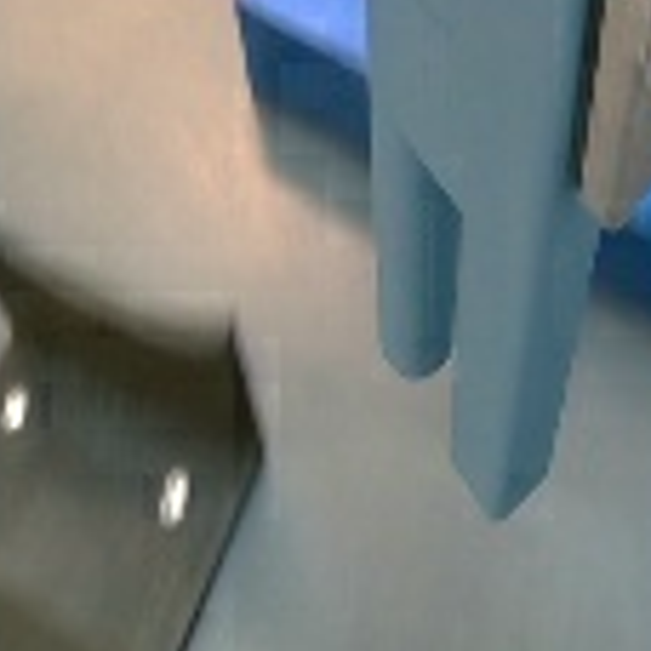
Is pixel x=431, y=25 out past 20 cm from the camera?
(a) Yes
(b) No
(b)
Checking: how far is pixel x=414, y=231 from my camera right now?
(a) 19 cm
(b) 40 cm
(a)
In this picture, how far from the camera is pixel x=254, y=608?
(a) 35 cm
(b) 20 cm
(a)
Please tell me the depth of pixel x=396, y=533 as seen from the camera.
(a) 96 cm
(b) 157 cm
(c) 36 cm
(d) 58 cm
(c)
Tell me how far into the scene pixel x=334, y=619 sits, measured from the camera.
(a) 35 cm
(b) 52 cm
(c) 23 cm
(a)
